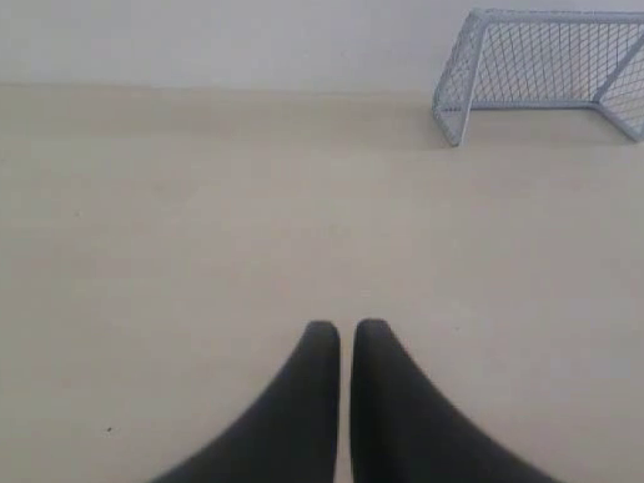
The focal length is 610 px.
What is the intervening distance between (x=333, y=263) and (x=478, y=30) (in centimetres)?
25.2

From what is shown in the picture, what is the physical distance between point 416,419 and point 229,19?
608 millimetres

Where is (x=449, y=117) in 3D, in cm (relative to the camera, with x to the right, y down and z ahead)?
(13.2, -12.7, 62.5)

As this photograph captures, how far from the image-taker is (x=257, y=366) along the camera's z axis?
1.162ft

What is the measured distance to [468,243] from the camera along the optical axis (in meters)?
0.459

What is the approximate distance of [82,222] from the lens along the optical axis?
18.18 inches

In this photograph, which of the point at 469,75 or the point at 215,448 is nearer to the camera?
the point at 215,448

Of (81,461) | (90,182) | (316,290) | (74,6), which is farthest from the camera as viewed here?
(74,6)

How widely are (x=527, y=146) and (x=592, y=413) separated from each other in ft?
1.079

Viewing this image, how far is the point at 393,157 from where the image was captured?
0.568m

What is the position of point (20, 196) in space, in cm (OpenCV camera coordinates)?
(-23.1, -3.5, 48.6)

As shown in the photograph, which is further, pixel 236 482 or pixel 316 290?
pixel 316 290

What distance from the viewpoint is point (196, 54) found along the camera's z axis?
647 millimetres

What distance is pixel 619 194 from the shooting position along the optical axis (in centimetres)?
52.6

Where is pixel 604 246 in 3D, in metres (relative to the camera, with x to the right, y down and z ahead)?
(0.215, 0.004, 0.460)

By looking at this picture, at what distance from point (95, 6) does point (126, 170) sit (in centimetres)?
19.7

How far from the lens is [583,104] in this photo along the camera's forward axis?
673 mm

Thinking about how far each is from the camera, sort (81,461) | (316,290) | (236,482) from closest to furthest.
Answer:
(236,482)
(81,461)
(316,290)

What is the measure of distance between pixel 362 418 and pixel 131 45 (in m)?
0.621

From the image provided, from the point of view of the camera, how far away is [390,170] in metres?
0.548

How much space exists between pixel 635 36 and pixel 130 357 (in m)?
0.570

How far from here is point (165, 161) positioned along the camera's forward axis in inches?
21.34

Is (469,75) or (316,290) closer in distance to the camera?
(316,290)
